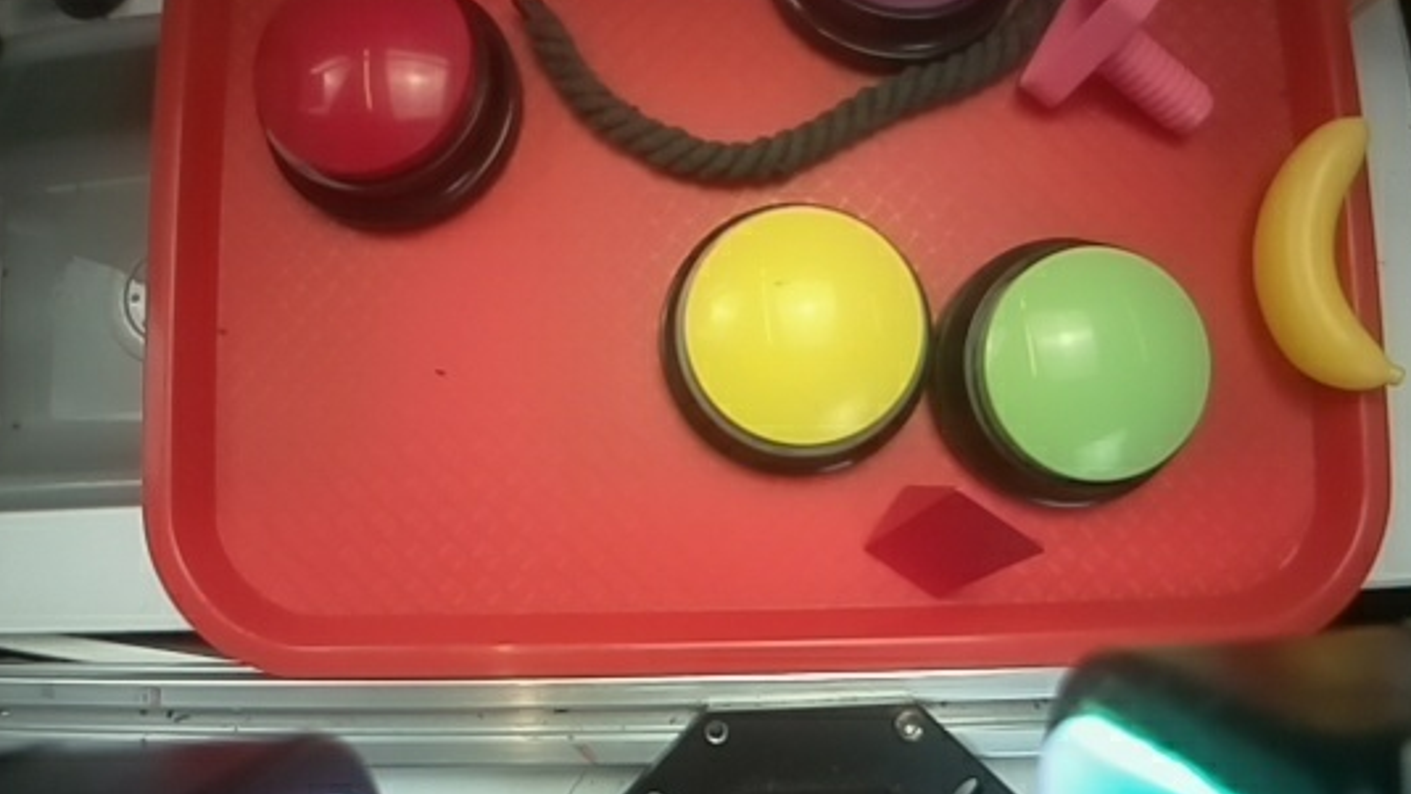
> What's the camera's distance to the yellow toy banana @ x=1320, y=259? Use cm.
26.5
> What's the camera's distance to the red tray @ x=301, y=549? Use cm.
29.2
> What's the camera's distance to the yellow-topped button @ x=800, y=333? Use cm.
26.2
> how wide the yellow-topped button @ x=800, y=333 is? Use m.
0.076
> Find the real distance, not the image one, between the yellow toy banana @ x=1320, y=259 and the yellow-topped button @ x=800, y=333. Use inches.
6.6
